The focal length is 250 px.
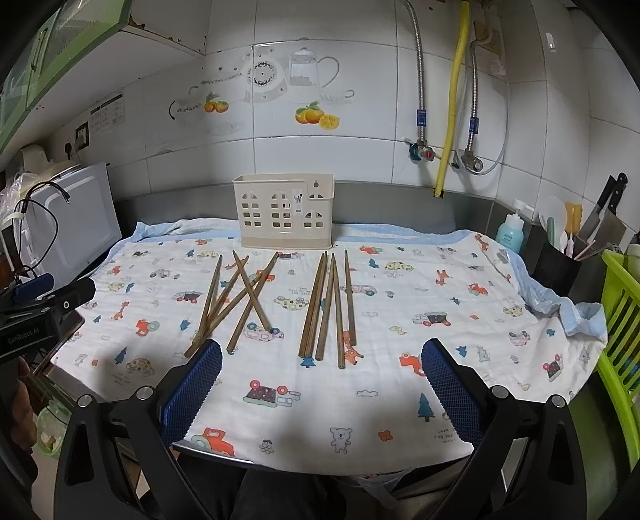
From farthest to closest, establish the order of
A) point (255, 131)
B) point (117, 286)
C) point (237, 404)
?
1. point (255, 131)
2. point (117, 286)
3. point (237, 404)

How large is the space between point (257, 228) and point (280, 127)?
247 mm

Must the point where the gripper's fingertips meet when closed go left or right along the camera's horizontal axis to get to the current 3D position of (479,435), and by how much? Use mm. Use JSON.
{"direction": "right", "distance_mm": 49}

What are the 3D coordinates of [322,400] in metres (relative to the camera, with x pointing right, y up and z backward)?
(0.003, -0.130, -0.226)

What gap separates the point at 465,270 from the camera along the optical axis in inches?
16.91

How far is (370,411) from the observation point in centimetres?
21.3

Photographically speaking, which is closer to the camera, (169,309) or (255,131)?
(169,309)

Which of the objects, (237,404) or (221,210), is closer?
(237,404)

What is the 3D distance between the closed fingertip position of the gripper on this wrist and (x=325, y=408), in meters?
0.133

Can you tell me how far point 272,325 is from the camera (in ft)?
1.041

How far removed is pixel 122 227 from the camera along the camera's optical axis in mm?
589

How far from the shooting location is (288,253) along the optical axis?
47.9cm

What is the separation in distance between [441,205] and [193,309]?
59.1 centimetres

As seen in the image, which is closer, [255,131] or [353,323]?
[353,323]

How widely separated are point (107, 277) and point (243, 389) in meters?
0.441

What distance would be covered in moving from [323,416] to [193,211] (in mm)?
577

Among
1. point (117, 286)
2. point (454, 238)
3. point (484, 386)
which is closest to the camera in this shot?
point (484, 386)

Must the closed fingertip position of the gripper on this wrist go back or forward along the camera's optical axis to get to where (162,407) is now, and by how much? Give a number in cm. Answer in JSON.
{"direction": "back", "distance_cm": 7.2}

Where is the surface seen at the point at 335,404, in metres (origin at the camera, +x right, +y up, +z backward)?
(0.017, -0.132, -0.222)

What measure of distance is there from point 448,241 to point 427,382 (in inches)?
16.10

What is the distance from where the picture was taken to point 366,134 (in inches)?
19.59

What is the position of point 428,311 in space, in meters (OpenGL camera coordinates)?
(0.162, -0.058, -0.338)

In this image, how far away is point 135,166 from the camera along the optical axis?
51.8 cm

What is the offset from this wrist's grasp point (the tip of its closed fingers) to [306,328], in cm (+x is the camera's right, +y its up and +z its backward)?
(-1.7, -3.6, -18.0)

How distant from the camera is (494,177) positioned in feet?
1.703

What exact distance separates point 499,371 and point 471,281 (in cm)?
21.0

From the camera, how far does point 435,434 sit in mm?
182
